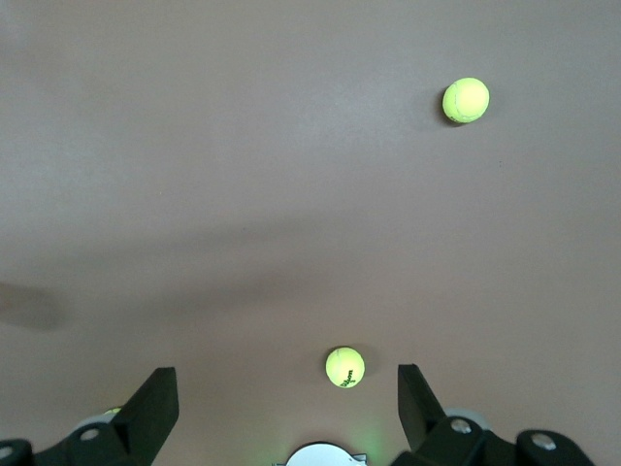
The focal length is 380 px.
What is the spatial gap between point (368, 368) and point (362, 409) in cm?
8.6

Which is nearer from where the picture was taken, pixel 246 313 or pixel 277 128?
pixel 277 128

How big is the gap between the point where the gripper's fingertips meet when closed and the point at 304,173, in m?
0.492

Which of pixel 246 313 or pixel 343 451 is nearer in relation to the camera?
pixel 246 313

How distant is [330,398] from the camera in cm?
70.8

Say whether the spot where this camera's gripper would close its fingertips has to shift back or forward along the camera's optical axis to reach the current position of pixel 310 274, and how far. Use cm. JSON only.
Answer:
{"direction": "forward", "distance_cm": 49.8}

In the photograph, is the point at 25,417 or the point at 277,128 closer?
the point at 277,128

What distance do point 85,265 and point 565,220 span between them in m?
0.840

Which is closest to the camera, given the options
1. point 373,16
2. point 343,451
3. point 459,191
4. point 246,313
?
point 373,16

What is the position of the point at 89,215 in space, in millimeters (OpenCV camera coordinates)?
(-385, -34, 643)

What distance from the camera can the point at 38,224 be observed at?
0.646 m

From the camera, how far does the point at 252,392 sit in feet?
2.318

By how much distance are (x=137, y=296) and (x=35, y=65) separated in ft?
1.348

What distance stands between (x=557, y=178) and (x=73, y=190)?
0.820m

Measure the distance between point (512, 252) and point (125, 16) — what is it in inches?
29.37

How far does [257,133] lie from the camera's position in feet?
2.021

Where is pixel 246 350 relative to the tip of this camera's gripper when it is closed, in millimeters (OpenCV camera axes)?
(-111, 155, 527)

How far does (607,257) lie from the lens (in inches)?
25.65

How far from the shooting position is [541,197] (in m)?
0.632

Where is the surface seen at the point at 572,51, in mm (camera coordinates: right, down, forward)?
(411, -289, 588)

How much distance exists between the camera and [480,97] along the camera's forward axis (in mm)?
551

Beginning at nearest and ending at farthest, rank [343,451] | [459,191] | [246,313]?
[459,191], [246,313], [343,451]

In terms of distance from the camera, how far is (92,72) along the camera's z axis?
1.965 ft

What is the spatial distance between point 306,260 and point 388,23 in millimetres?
404

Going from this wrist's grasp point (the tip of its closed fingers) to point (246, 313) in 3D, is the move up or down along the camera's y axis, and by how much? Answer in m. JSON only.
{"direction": "down", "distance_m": 0.082}

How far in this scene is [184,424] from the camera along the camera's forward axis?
72.1cm

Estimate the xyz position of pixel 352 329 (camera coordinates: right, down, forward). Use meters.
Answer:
(0.072, 0.172, 0.681)
